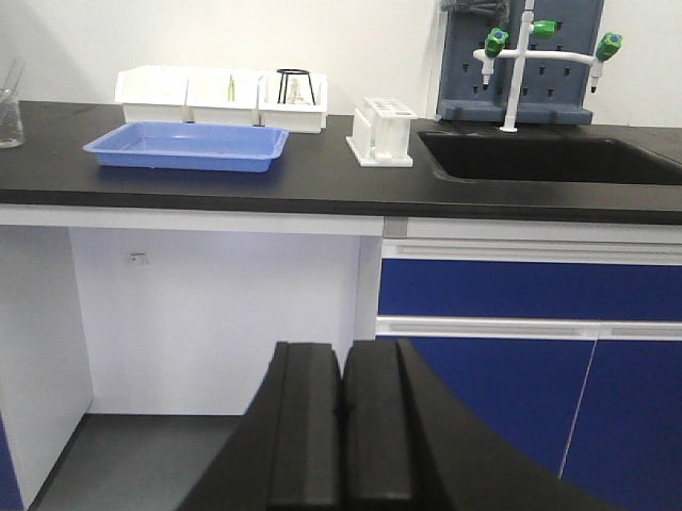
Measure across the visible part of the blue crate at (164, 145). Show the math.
True span ≈ 33.2 cm
Endpoints: (92, 142), (281, 150)
Span in pixels = √((281 - 92)² + (150 - 142)²) = 189 px
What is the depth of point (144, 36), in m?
1.39
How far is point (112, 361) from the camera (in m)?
1.34
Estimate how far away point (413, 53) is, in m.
1.43
